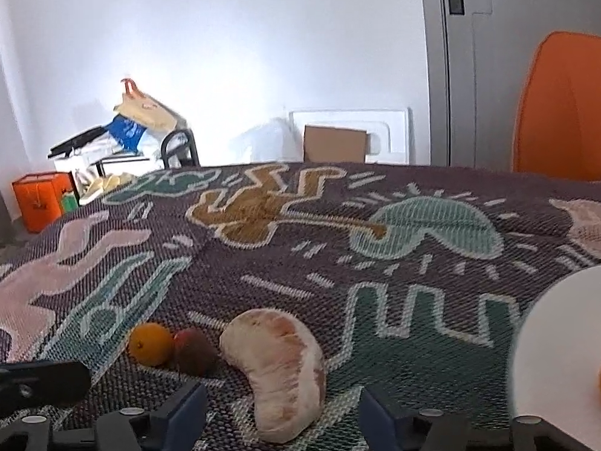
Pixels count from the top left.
The pomelo segment is roughly 4 cm across.
Seen from the camera, the pomelo segment lies at a depth of 21 cm.
